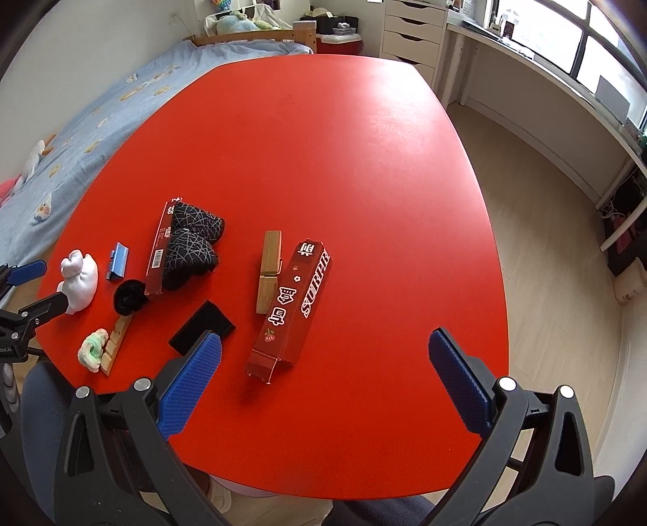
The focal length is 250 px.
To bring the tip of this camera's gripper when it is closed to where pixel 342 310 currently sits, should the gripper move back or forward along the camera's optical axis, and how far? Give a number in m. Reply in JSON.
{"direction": "forward", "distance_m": 0.028}

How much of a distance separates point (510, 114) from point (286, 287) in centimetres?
191.4

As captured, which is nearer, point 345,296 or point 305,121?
point 345,296

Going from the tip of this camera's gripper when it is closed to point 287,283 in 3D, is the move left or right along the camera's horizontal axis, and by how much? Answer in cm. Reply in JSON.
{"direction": "left", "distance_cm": 2.2}

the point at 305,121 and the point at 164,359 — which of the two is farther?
the point at 305,121

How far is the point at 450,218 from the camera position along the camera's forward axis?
19.2cm

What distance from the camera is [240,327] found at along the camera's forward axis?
15.2 centimetres

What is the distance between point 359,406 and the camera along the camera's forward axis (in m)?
0.127

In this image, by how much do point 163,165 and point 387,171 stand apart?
0.854ft

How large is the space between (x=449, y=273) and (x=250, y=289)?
143mm

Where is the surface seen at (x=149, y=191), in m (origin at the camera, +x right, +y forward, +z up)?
(-0.195, 0.223, 0.080)

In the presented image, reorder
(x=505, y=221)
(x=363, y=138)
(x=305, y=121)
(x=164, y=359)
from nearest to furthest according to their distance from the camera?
(x=164, y=359)
(x=363, y=138)
(x=305, y=121)
(x=505, y=221)

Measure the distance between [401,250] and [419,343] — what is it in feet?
0.226

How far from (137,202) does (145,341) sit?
0.162m

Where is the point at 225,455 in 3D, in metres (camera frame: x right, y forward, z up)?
(-0.060, 0.110, -0.118)

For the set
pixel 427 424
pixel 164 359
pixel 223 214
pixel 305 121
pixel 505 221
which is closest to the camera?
pixel 427 424

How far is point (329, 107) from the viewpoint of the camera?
288 millimetres

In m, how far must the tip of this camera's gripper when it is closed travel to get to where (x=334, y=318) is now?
0.026

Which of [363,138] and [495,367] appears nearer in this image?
[495,367]

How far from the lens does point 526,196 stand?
89.2 cm

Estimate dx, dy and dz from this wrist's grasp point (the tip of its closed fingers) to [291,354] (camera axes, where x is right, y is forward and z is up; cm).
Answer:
(-1.9, 0.6, -1.6)

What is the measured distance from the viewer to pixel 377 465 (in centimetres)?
10.7

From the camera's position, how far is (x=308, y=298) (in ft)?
0.494

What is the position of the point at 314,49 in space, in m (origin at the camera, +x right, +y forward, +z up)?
(-0.029, 0.655, 0.772)

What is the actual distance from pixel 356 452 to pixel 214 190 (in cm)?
23.8

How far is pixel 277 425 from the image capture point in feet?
0.399

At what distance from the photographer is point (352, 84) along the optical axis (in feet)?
1.105
